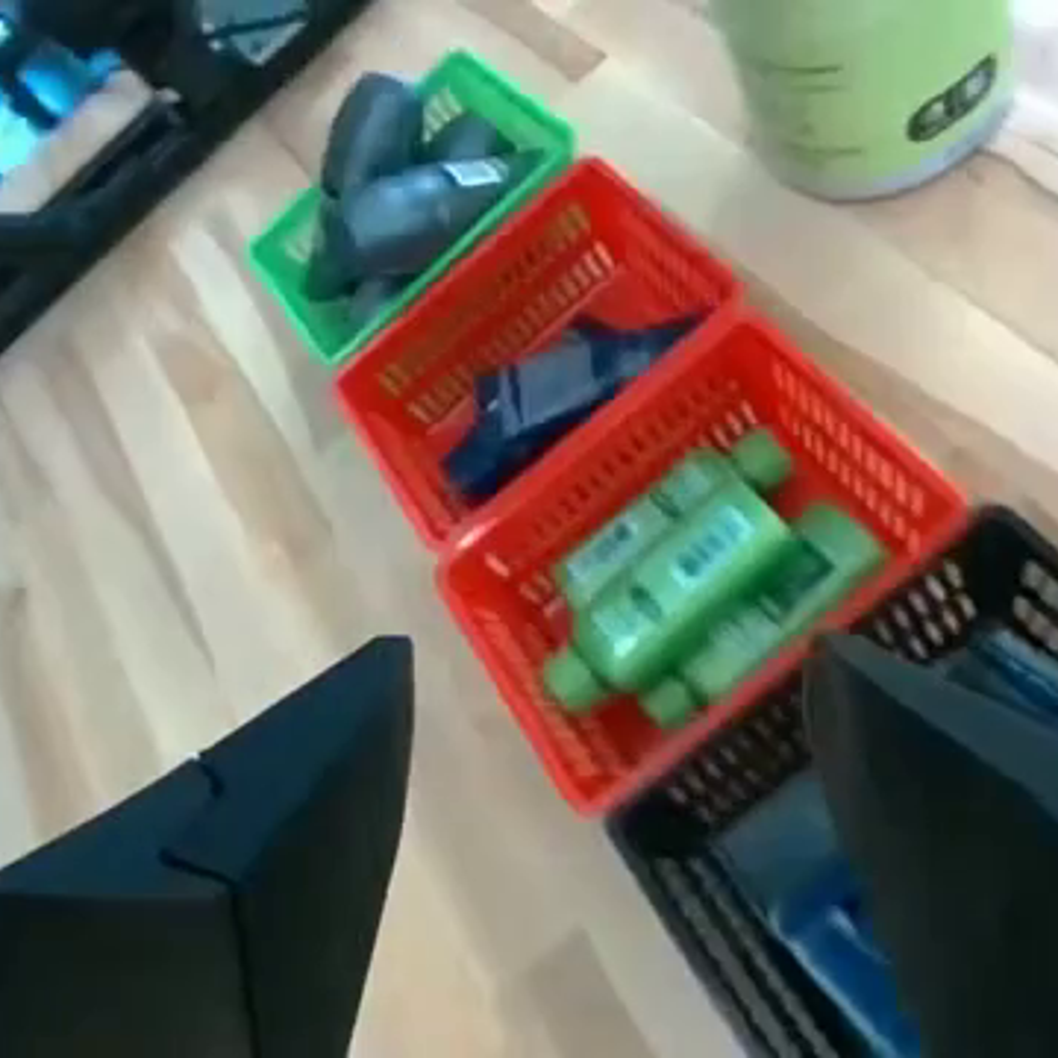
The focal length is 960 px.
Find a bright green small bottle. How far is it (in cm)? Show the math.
Pixel: (841, 556)
Edges: (661, 722), (856, 527)
Span in the image = √((856 − 661)² + (722 − 527)²) = 276 px
Physical span ≈ 9.4 cm
Distance from the camera = focal length × physical span ÷ span in the image = 960 × 9.4 ÷ 276 = 32.7 cm
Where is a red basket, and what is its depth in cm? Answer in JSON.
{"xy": [736, 383], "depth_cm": 36.4}
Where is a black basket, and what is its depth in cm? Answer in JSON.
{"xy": [997, 583], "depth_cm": 30.5}
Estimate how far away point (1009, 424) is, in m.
0.345
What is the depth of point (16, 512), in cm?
57.9
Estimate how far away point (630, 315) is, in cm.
43.4
